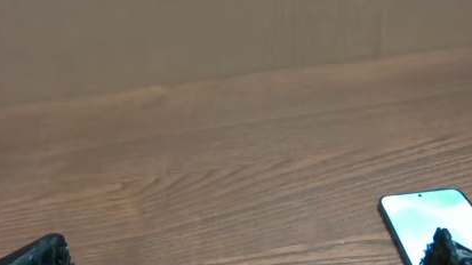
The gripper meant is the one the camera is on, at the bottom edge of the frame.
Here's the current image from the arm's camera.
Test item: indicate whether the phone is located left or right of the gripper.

right

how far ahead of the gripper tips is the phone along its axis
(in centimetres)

17.9 cm

